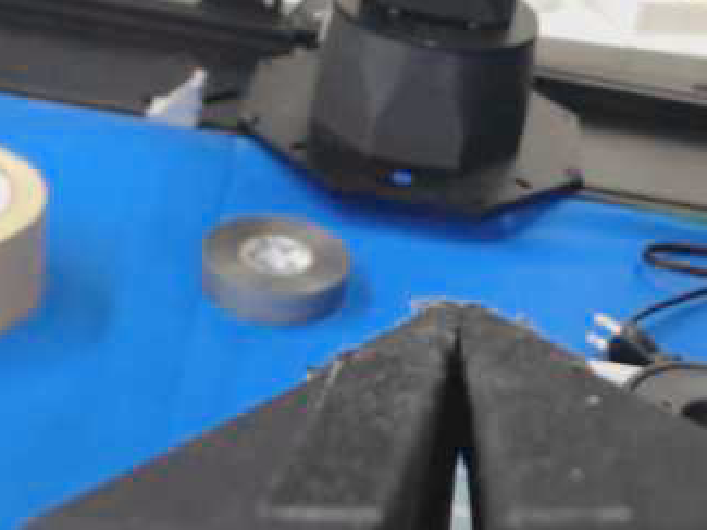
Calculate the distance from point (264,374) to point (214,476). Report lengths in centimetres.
I'd say 54.7 centimetres.
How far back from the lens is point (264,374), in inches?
The depth is 25.4 inches.
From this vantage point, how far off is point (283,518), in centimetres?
Roughly 9.0 centimetres from the viewpoint.
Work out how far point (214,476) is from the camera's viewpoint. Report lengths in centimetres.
About 10.0 centimetres.
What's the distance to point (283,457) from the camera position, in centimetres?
Its depth is about 10.2 centimetres.
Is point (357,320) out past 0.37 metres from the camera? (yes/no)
Yes.
